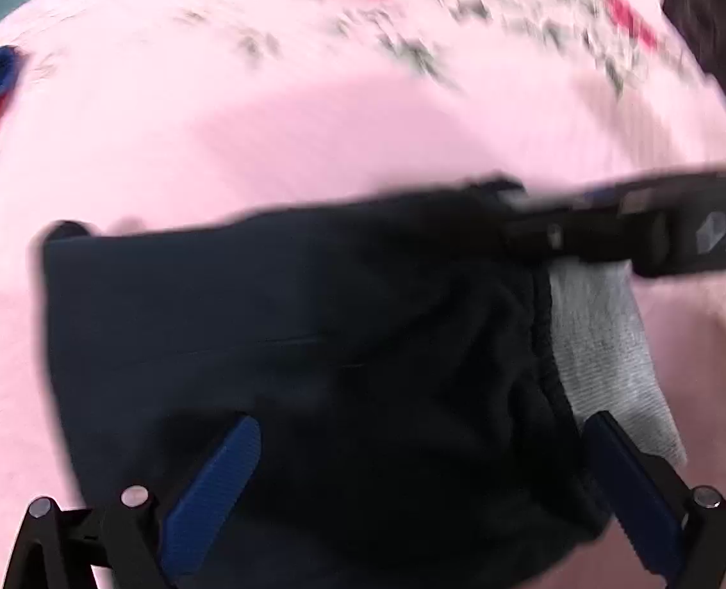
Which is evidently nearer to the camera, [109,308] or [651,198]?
[651,198]

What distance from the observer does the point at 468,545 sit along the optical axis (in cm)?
10.1

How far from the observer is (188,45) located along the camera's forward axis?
222 millimetres

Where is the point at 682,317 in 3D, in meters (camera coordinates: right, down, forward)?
(0.161, 0.011, 0.152)

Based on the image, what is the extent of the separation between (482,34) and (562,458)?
0.857 feet

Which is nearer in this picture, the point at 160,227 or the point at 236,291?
the point at 236,291

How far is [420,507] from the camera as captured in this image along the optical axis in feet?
0.348

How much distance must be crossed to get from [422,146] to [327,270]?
106mm

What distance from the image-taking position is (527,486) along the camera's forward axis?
0.104 metres

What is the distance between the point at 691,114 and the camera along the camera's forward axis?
0.213 m

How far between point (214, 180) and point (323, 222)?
3.81 inches

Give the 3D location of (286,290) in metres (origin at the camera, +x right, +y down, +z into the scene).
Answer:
(-0.024, -0.001, 0.119)

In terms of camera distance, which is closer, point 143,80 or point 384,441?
point 384,441

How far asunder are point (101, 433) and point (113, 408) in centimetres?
1.2

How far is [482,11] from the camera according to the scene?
0.229 m

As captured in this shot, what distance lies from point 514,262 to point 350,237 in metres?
0.052

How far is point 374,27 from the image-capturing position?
0.222 m

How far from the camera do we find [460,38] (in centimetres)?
21.9

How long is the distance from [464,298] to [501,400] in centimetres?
3.3

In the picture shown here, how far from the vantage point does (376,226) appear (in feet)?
0.402

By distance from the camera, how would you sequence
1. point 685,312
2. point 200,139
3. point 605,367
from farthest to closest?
point 200,139, point 685,312, point 605,367

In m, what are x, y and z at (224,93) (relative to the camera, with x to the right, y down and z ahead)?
(-0.087, -0.120, 0.206)

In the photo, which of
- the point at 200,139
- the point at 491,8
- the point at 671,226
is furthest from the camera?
the point at 491,8
